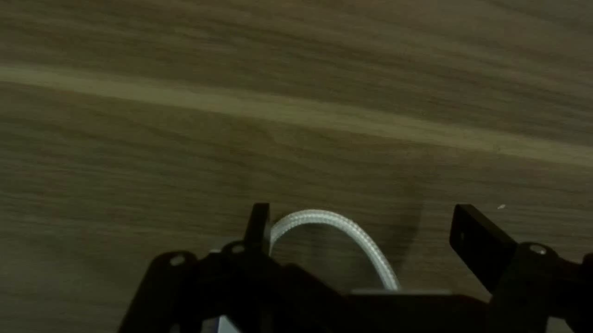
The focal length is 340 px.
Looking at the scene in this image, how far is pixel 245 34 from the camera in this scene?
0.455 feet

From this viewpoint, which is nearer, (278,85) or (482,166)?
(278,85)

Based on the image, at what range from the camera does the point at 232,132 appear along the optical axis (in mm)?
156

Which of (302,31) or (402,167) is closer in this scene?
(302,31)

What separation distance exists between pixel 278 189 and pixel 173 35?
0.083m

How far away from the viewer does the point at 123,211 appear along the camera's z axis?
0.551 feet

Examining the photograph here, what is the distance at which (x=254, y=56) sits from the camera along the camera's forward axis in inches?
5.61

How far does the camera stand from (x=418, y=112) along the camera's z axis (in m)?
0.157

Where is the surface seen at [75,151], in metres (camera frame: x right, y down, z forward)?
(-0.100, -0.008, 0.154)

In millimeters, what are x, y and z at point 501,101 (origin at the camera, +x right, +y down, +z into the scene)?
(95, -31, 158)

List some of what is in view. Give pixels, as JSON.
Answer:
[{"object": "white string", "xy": [320, 216]}]

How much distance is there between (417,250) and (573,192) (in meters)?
0.088

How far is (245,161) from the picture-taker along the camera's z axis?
16.2 cm

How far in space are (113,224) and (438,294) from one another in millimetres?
152

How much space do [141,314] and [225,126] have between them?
0.089m

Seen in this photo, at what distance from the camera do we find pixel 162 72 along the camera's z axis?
0.142 m

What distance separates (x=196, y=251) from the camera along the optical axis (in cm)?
18.1
